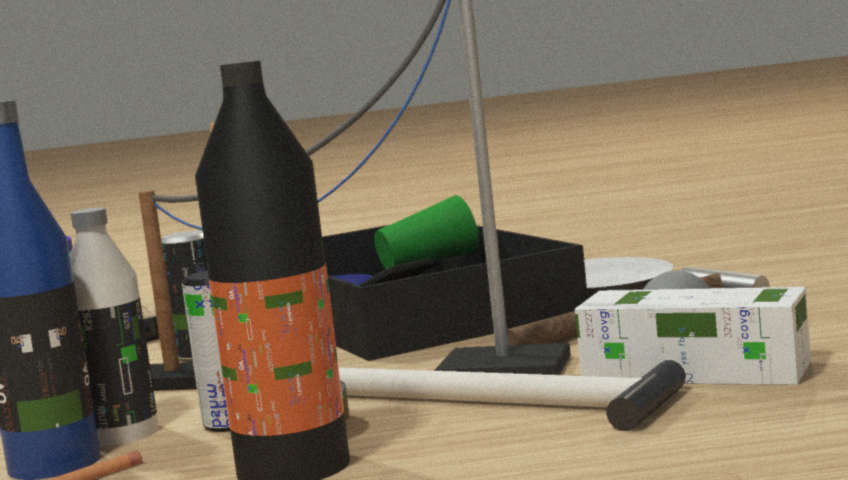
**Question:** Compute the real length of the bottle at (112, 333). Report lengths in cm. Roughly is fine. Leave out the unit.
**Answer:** 20

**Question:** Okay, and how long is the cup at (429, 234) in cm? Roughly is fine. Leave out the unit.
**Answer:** 12

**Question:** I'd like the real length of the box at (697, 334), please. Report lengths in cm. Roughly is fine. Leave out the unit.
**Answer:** 19

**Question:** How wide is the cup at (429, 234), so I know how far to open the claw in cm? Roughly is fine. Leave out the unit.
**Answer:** 6

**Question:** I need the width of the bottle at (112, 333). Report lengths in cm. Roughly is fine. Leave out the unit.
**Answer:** 5

